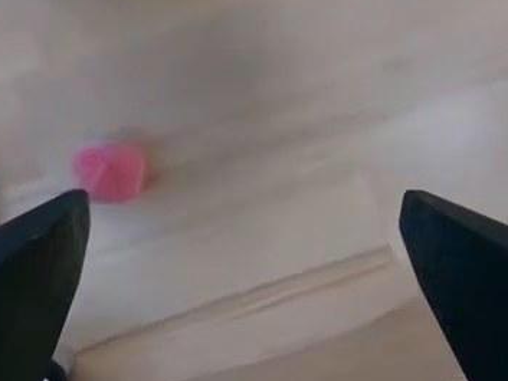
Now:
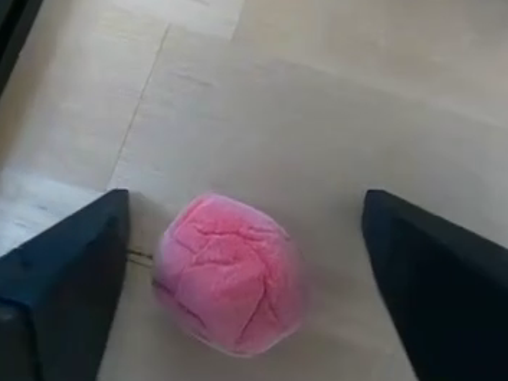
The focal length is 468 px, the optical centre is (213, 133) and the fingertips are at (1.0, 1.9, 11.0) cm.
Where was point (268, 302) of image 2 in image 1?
[118, 172]
